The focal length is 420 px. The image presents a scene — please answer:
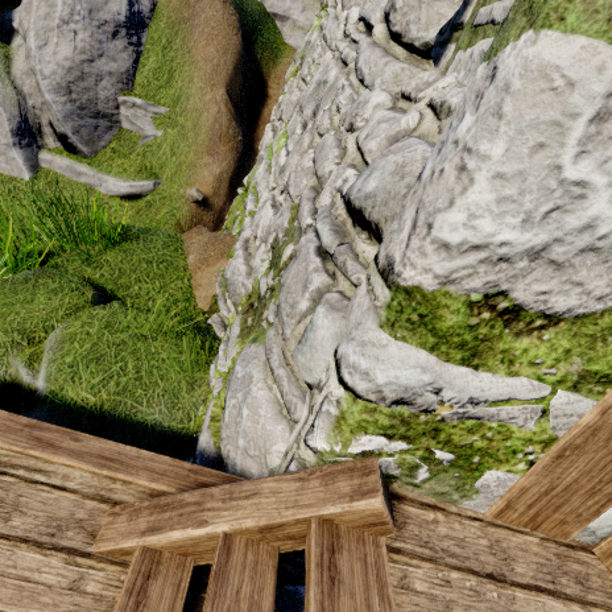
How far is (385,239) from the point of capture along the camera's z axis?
1607 millimetres

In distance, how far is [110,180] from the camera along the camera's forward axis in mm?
5451

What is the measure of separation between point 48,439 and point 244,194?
13.8ft

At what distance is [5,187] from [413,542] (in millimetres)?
6182

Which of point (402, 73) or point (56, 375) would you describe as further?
point (56, 375)

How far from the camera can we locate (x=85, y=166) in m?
5.48

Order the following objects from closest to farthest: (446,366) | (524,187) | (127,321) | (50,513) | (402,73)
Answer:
(524,187) → (446,366) → (50,513) → (402,73) → (127,321)

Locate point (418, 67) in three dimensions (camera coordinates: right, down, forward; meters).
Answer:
(0.68, -1.43, 2.53)

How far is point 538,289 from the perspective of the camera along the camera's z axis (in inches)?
49.9

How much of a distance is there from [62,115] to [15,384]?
3.60 m

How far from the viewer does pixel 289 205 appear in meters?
3.31

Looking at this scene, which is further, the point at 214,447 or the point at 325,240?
the point at 214,447

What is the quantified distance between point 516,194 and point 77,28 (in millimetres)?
5684

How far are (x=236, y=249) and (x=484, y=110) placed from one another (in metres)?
3.28

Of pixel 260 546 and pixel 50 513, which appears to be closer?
pixel 260 546

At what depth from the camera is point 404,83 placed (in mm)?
2555

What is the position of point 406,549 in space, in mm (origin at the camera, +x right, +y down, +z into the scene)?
(360, 873, 1555)

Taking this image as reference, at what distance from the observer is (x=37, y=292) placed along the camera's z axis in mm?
3537

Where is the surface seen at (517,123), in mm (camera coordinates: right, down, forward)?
(531, -461, 1070)

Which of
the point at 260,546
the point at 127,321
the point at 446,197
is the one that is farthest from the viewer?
the point at 127,321

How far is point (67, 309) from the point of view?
11.4ft

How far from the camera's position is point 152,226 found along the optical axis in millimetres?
5322

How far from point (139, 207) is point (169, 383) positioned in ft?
10.6
